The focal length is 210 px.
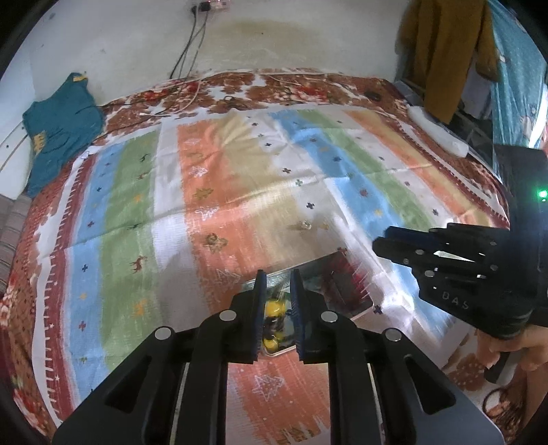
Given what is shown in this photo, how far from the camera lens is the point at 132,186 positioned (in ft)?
1.279

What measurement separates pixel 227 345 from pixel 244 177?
0.400 metres

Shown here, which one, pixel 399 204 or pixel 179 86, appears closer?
pixel 399 204

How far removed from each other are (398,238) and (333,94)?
3.023 feet

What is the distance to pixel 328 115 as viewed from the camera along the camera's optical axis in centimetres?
70.5

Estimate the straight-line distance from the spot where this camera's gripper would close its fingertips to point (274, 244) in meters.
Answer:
0.217

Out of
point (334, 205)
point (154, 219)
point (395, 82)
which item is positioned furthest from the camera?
point (395, 82)

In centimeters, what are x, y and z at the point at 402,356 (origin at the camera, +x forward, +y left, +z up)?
(5.1, -4.2, -4.4)

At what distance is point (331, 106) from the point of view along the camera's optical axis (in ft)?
2.532

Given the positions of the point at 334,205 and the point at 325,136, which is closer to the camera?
the point at 334,205

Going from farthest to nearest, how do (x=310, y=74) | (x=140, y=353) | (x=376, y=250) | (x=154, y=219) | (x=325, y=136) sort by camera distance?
(x=310, y=74)
(x=325, y=136)
(x=154, y=219)
(x=376, y=250)
(x=140, y=353)

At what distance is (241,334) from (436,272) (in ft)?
0.390

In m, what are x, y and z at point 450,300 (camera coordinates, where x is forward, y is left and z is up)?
(0.084, -0.099, -0.043)

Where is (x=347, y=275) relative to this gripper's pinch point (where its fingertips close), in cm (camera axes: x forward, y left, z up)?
(13.1, -9.3, -3.0)

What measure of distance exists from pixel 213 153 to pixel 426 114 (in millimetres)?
1080

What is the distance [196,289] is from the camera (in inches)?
10.85

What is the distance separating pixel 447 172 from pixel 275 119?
2.230ft

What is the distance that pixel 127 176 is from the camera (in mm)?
410

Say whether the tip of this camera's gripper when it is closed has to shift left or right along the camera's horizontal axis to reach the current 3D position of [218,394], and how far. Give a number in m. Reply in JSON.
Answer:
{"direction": "left", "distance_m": 0.016}

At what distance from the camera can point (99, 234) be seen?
1.003 feet

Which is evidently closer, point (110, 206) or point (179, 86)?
point (110, 206)

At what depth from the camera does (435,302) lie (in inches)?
3.63

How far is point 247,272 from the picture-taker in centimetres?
31.1

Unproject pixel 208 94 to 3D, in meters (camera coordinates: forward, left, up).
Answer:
(0.704, 0.284, 0.535)

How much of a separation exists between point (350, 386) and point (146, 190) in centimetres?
47.2

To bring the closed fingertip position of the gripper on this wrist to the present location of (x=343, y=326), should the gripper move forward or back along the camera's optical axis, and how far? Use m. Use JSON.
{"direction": "back", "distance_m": 0.060}

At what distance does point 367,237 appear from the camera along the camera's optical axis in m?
0.372
